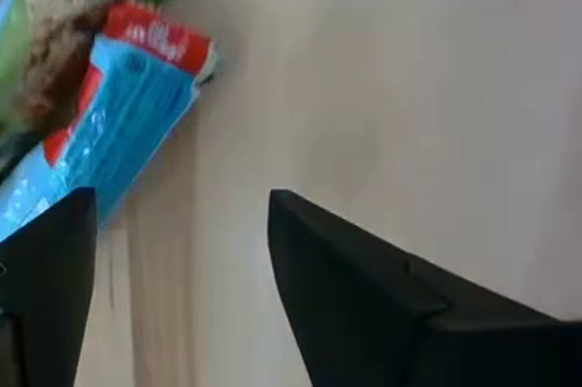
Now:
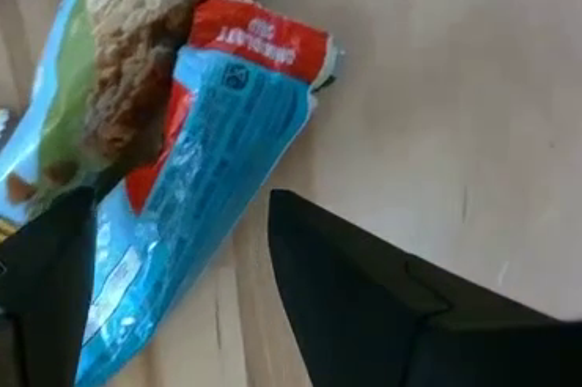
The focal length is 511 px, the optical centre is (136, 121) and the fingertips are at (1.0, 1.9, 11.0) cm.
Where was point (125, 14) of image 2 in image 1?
[55, 7]
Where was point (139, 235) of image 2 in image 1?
[51, 185]
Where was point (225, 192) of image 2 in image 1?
[123, 153]
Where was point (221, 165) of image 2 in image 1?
[120, 131]
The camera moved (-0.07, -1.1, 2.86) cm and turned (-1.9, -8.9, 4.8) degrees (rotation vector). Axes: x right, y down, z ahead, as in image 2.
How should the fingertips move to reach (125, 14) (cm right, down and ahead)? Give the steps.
Match in image 1: (55, 7)
Lens distortion: small, but the shift is too small to rely on once the turn is undone
Depth by eye ≈ 9.8 cm
Right of the camera = (x − centre x) × depth / focal length = (125 − 136) × 9.8 / 511 = -0.2 cm
Down from the camera = (y − centre y) × depth / focal length = (14 − 121) × 9.8 / 511 = -2.1 cm
Offset = (right, down, depth) − fingertips = (-0.2, -2.1, 9.8) − (1.0, 1.9, 11.0) = (-1.2, -4.0, -1.2) cm
If I closed now, would that point be between the fingertips? no
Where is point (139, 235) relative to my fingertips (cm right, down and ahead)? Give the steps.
Match in image 1: (51, 185)
Lens distortion: small
With the camera's turn undone = (51, 185) rotated by (1.9, 8.9, -4.8) degrees = (136, 171)
Shift in y = 171 − 235 = -64 px
Pixels from centre = 171 − 121 = 50 px
Depth = (focal length × move down − pixels from centre × move ahead) / shift = (511 × (-1.1) − 50 × 2.86) / (-64) = (-562.1 − 143) / (-64) = -705.1 / (-64) = 11.0 cm
Right of the camera = (x − centre x) × depth / focal length = (139 − 136) × 11.0 / 511 = 0.1 cm
Down from the camera = (y − centre y) × depth / focal length = (235 − 121) × 11.0 / 511 = 2.5 cm
Offset = (right, down, depth) − fingertips = (0.1, 2.5, 11.0) − (1.0, 1.9, 11.0) = (-0.9, 0.6, 0.0) cm
If I closed now, would that point be between the fingertips? yes
